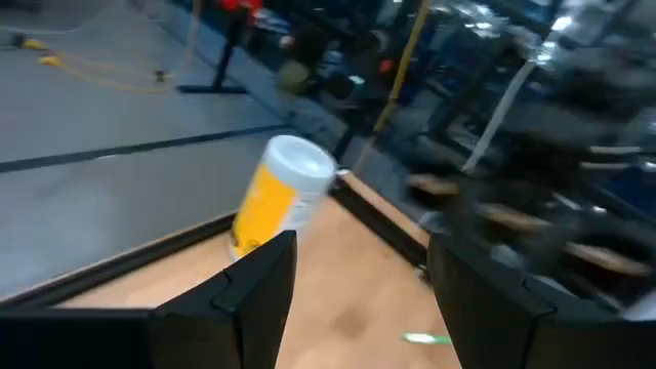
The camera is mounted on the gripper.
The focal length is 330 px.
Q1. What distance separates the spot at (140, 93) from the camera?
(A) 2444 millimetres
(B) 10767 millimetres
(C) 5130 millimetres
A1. (A) 2444 millimetres

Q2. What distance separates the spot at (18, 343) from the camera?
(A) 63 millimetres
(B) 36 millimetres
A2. (B) 36 millimetres

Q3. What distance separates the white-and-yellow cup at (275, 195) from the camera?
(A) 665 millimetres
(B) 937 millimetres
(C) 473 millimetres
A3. (C) 473 millimetres

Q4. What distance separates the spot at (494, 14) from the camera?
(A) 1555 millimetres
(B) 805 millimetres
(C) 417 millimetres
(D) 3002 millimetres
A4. (D) 3002 millimetres

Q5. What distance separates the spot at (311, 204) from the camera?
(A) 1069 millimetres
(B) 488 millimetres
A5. (B) 488 millimetres

